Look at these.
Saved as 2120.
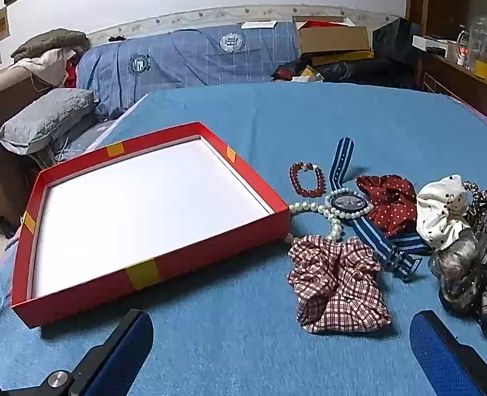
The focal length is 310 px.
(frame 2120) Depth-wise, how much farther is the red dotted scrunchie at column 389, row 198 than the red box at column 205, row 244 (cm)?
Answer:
5.4 cm
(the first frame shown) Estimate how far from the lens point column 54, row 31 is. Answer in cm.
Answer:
158.0 cm
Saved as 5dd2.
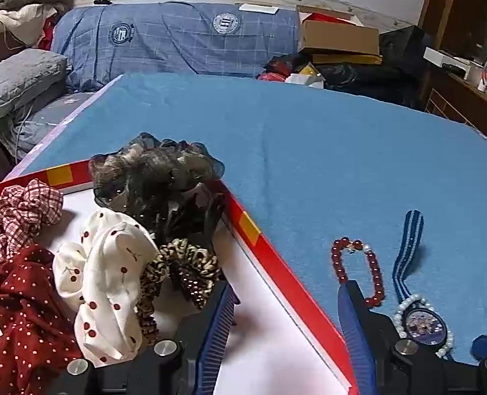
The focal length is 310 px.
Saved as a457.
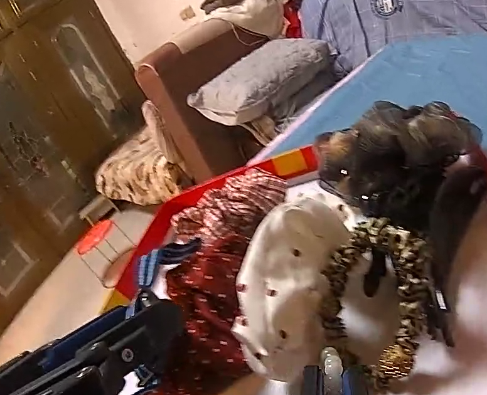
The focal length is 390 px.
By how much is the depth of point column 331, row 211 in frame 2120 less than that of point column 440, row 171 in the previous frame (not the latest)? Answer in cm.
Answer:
8.6 cm
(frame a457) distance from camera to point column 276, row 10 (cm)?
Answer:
185.6 cm
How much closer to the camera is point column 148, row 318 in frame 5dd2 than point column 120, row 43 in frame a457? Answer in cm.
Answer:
332.7 cm
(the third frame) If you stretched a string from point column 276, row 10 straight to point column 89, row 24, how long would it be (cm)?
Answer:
225.9 cm
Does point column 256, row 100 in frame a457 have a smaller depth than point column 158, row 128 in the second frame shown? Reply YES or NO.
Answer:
NO
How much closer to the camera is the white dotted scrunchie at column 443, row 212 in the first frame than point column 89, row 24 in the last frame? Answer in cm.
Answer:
299.0 cm
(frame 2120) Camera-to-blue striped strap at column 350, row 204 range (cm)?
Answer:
31.2 cm
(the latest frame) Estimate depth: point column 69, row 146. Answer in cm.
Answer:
326.1 cm
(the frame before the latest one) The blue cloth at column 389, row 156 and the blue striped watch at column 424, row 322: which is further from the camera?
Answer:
the blue cloth
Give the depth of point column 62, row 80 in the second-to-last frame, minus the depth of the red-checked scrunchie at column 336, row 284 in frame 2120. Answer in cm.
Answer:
118.8 cm
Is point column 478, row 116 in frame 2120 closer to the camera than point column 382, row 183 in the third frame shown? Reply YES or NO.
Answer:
NO
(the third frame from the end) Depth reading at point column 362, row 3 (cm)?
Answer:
153.9 cm
